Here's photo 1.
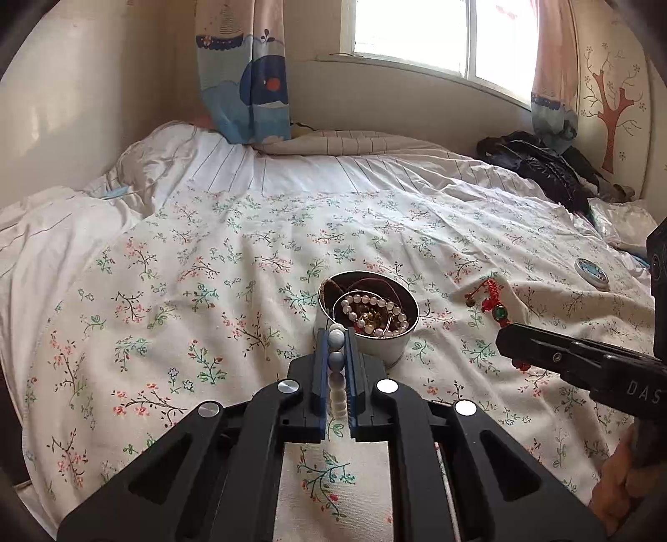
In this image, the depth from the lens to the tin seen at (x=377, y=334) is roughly 22.0 cm.
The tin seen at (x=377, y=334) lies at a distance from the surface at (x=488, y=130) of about 133.6 cm.
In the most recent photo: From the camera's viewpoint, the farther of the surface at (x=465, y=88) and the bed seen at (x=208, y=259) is the surface at (x=465, y=88).
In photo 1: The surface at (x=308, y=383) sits 8.5 cm from the camera.
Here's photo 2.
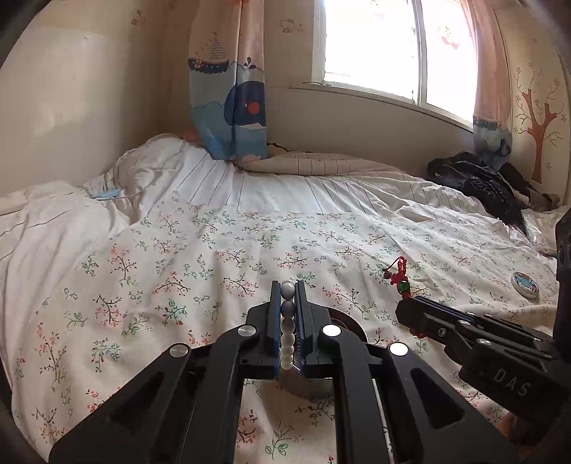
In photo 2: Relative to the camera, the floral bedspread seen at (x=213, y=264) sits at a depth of 37.1 cm.
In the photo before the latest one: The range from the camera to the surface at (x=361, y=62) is 82.8 cm.
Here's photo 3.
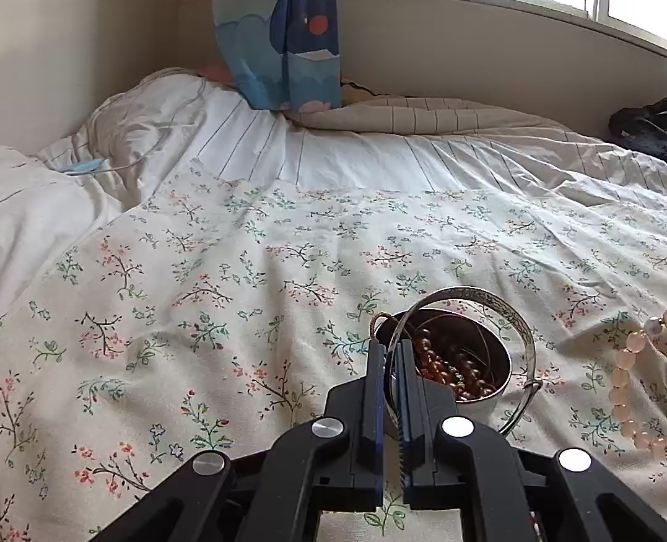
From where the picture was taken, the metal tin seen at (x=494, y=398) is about 21.3 cm away.
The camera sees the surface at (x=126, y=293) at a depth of 33.2 cm.
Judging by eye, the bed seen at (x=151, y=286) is 36.4 cm from the camera.
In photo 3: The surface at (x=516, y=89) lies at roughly 98.0 cm from the camera.
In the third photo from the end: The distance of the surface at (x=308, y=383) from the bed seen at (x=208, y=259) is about 29.3 cm.
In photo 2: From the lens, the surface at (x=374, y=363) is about 6.3 cm away.
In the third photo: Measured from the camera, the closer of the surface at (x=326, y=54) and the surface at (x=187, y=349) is the surface at (x=187, y=349).
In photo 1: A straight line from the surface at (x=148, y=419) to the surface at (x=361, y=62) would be 125.5 cm long.
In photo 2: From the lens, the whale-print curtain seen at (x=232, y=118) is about 82.0 cm away.
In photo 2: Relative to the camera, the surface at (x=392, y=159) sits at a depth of 103.7 cm.
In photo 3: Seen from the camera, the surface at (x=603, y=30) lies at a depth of 83.7 cm.
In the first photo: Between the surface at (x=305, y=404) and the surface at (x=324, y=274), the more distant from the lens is the surface at (x=324, y=274).
